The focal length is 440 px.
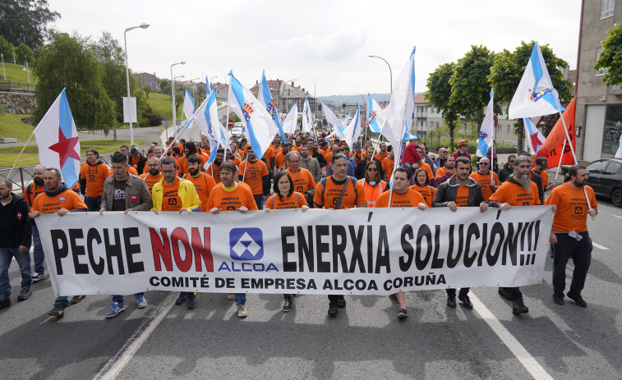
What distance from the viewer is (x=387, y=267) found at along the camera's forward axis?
4961 millimetres

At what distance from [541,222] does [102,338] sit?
17.0 ft

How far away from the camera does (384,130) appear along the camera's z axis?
561 cm

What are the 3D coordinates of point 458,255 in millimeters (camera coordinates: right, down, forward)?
(1697, 759, 5027)

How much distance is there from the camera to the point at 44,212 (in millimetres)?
5512

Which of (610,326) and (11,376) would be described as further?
(610,326)

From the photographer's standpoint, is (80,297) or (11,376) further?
(80,297)

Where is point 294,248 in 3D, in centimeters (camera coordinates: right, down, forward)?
(-19, 68, 505)

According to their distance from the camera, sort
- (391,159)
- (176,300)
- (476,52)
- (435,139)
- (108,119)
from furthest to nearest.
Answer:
1. (435,139)
2. (108,119)
3. (476,52)
4. (391,159)
5. (176,300)

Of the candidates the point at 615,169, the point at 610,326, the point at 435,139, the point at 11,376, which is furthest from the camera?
the point at 435,139

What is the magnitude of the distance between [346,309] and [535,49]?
17.9 feet

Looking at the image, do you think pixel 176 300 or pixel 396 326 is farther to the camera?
pixel 176 300

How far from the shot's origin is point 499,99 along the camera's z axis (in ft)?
65.7

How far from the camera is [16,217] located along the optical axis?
5.78 m

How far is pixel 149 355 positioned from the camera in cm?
434

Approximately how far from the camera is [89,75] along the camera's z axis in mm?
35250

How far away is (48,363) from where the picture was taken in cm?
426

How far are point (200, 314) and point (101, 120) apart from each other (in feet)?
115

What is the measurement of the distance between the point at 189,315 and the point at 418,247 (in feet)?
9.46

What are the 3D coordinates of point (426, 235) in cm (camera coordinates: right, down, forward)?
(132, 52, 497)

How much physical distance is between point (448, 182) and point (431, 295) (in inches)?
62.3

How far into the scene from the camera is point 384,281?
16.3 ft

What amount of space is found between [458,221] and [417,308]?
1264 mm
